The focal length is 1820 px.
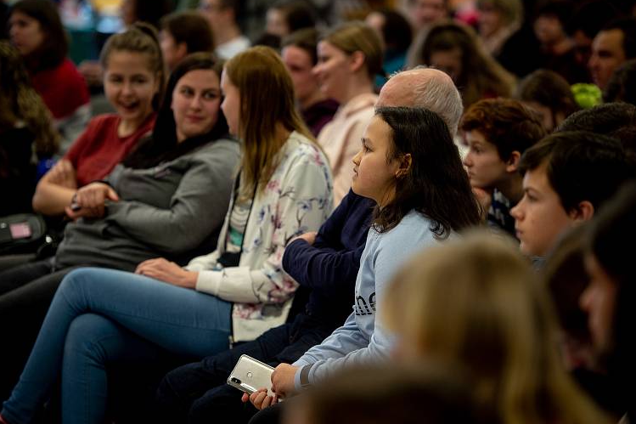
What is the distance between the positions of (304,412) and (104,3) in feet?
55.0

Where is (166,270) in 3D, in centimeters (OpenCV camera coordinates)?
(-47, 18, 572)

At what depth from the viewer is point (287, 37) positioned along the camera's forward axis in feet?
28.8

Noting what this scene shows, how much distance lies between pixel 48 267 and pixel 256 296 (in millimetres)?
1535

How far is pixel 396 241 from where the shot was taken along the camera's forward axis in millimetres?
4074

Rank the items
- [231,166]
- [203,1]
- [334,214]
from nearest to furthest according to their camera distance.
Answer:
[334,214] < [231,166] < [203,1]

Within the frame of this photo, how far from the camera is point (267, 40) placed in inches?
418

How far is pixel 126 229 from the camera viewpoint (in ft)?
20.4

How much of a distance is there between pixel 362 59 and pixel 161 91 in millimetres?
843

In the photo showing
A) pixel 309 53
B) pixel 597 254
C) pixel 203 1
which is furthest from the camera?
pixel 203 1

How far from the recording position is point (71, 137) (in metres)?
9.30

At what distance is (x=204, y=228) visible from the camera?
610cm

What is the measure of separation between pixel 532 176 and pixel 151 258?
2.78m

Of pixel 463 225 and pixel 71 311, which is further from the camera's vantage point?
pixel 71 311

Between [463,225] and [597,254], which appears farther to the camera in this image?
[463,225]

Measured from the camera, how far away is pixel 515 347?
216cm

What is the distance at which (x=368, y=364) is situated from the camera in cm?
212

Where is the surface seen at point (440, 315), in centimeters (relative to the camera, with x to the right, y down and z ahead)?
(15, 12, 216)

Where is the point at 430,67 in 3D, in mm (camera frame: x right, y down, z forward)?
(333, -425, 5371)

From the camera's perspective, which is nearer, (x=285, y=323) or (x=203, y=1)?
(x=285, y=323)

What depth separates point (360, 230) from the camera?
4.80m

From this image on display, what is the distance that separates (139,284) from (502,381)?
137 inches

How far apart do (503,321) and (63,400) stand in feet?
11.6
